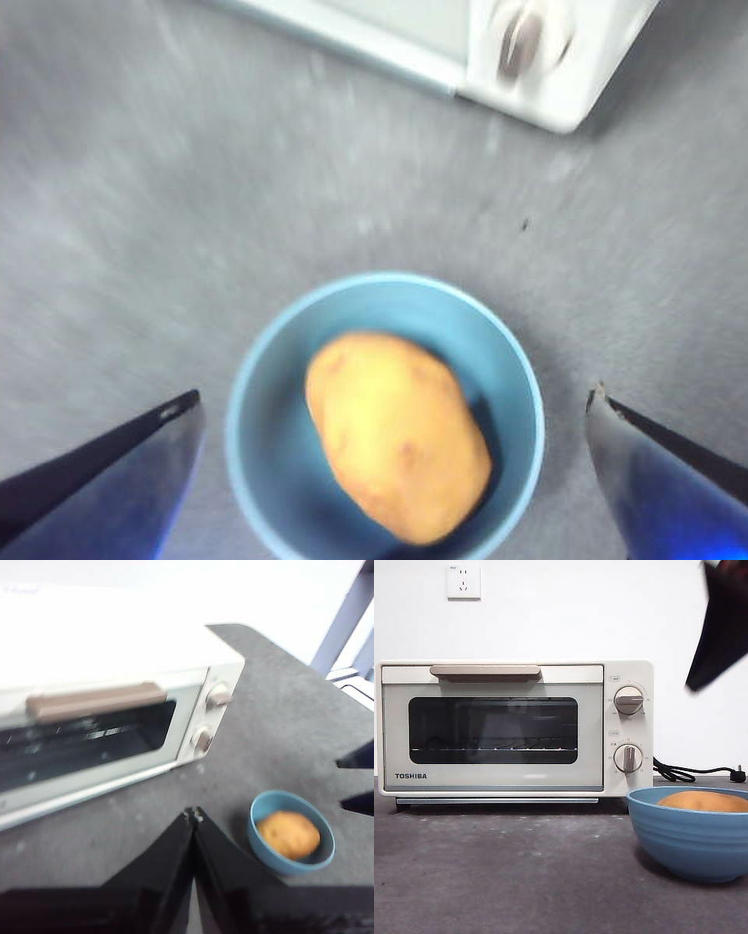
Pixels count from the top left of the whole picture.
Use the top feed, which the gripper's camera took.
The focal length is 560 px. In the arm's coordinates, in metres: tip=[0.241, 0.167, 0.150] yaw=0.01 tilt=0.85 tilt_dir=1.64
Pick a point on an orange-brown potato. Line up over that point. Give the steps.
Orange-brown potato: at (398, 436)
Where the gripper would land: (408, 472)
Error right in the picture ≈ -0.003 m
Error up in the picture ≈ 0.013 m
Picture right, in the arm's axes = (cos(yaw), sin(yaw)) = (cos(0.01), sin(0.01)) = (1.000, 0.010)
Picture up, in the arm's axes = (-sin(yaw), cos(yaw)) = (-0.010, 1.000)
Move = error right × picture right + error up × picture up = -0.003 × (1.000, 0.010) + 0.013 × (-0.010, 1.000) = (-0.003, 0.013) m
Target = tip + move = (0.241, 0.167) + (-0.003, 0.013) = (0.238, 0.180) m
Distance to move = √((-0.003)² + 0.013²) = 0.013 m
Lined up before moving (within 0.02 m)? 0.013 < 0.02, so yes
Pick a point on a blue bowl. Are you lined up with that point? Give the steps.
Blue bowl: at (267, 430)
Where the gripper would land: (408, 472)
Error right in the picture ≈ -0.060 m
Error up in the picture ≈ 0.021 m
Picture right, in the arm's axes = (cos(yaw), sin(yaw)) = (cos(0.01), sin(0.01)) = (1.000, 0.010)
Picture up, in the arm's axes = (-sin(yaw), cos(yaw)) = (-0.010, 1.000)
Move = error right × picture right + error up × picture up = -0.060 × (1.000, 0.010) + 0.021 × (-0.010, 1.000) = (-0.060, 0.020) m
Target = tip + move = (0.241, 0.167) + (-0.060, 0.020) = (0.181, 0.187) m
Distance to move = √((-0.060)² + 0.020²) = 0.063 m
Lined up (within 0.02 m)? 0.063 ≥ 0.02, so no
